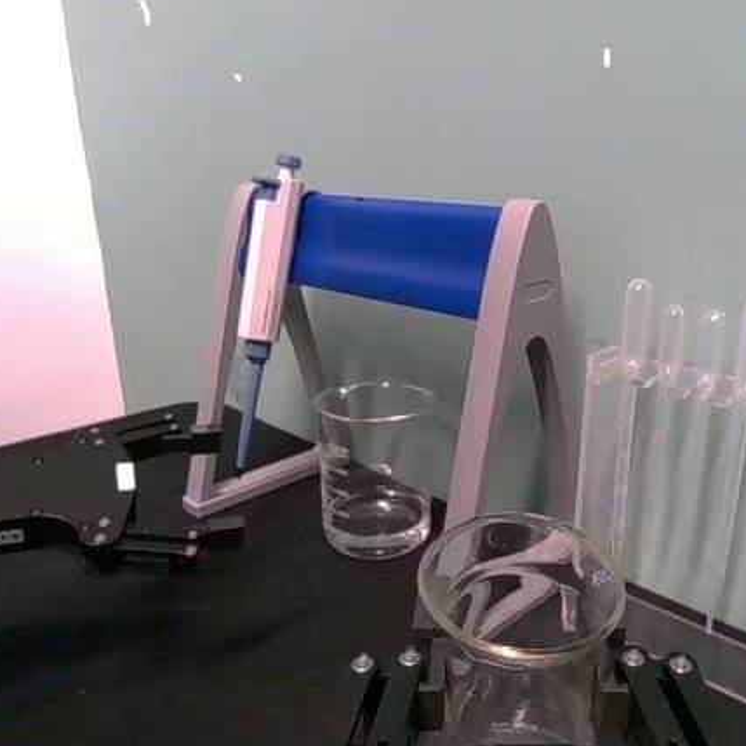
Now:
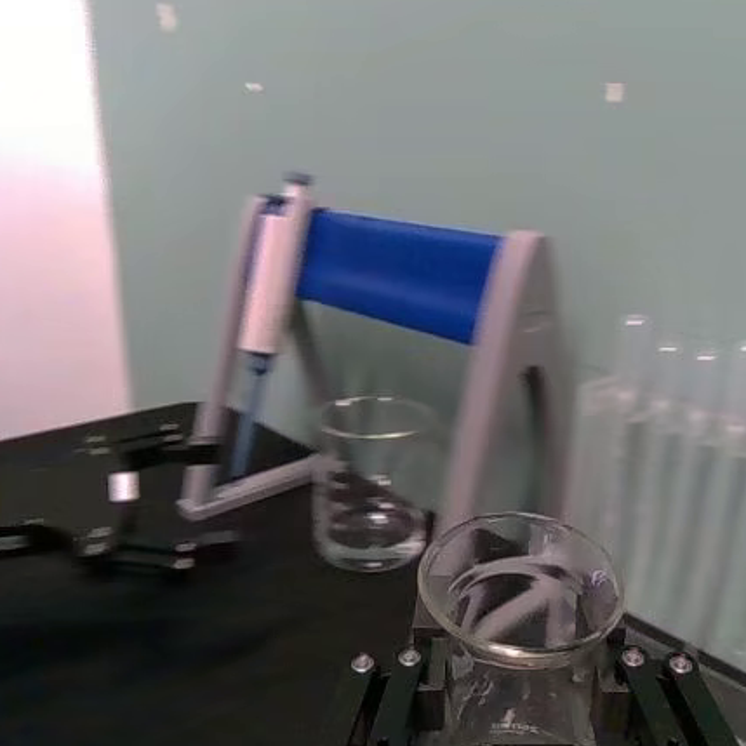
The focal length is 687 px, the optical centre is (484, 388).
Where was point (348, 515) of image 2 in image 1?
[353, 503]
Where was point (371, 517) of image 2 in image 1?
[376, 504]
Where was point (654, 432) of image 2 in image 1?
[662, 398]
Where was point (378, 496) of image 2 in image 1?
[381, 484]
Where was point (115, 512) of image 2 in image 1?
[119, 501]
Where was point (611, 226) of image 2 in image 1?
[609, 194]
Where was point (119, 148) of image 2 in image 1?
[102, 149]
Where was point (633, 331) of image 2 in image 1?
[637, 296]
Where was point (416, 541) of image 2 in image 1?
[422, 528]
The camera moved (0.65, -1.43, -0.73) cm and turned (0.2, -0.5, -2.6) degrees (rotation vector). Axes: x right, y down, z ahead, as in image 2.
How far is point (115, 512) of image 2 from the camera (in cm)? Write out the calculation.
Match in image 1: (119, 501)
Lens distortion: small
Without the rotation = (119, 501) rotated by (-0.2, 0.5, 2.6) degrees = (122, 486)
Shift in y = 486 - 512 = -26 px
Pixels from centre = 486 - 388 = 98 px
Depth = (focal length · move down - pixels from centre · move ahead) / shift = (687 · (-1.43) - 98 · (-0.73)) / (-26) = (-982.41 - (-71.54)) / (-26) = -910.87 / (-26) = 35.0 cm
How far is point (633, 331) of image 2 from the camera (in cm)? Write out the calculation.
Match in image 1: (637, 296)
Lens distortion: small
Without the rotation = (637, 296) rotated by (-0.2, 0.5, 2.6) degrees = (647, 305)
Shift in y = 305 - 331 = -26 px
Pixels from centre = 305 - 388 = -83 px
Depth = (focal length · move down - pixels from centre · move ahead) / shift = (687 · (-1.43) - (-83) · (-0.73)) / (-26) = (-982.41 - 60.59) / (-26) = -1043 / (-26) = 40.1 cm
